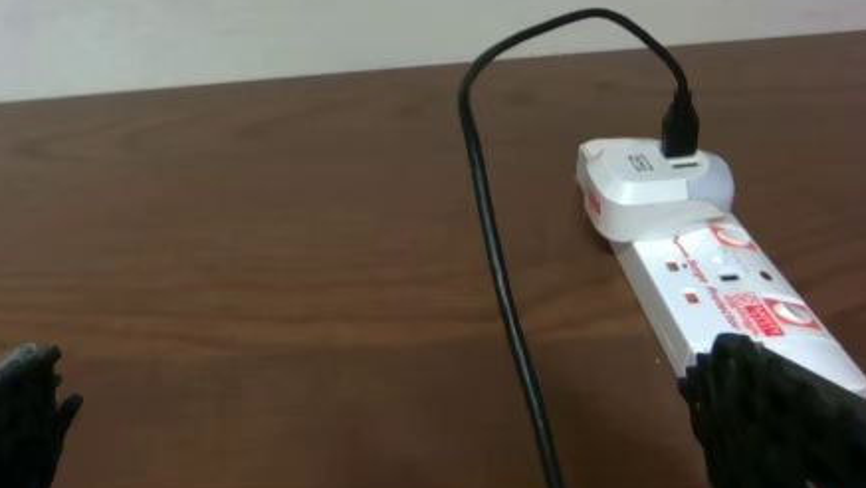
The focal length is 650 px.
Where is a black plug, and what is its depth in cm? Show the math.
Location: (678, 141)
Edges: (677, 156), (684, 91)
Apparent size = √((684 − 677)² + (156 − 91)²) = 65 px
True size ≈ 3.4 cm
Depth = focal length × true size / apparent size = 650 × 3.4 / 65 = 34.0 cm
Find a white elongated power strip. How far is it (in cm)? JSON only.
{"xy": [714, 290], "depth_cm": 29.1}
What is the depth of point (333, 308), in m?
0.353
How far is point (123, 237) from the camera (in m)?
0.436
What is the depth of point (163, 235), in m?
0.433
